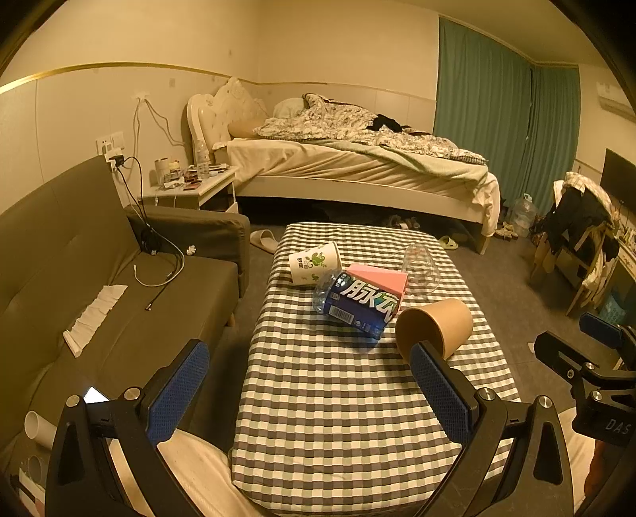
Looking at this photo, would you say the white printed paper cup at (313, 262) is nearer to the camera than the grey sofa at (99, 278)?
yep

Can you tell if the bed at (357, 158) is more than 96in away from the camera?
nope

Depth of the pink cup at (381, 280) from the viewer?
Depth: 35.9cm.

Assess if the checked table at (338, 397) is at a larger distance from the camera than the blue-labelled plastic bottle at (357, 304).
nope

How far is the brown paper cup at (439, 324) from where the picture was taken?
Estimated at 25.0cm.

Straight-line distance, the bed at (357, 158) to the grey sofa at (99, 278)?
About 142.7cm.

